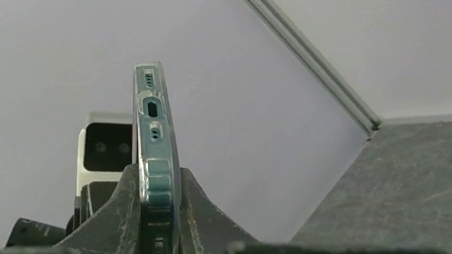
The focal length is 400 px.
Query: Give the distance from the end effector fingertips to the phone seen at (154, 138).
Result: That's about 3.6 cm.
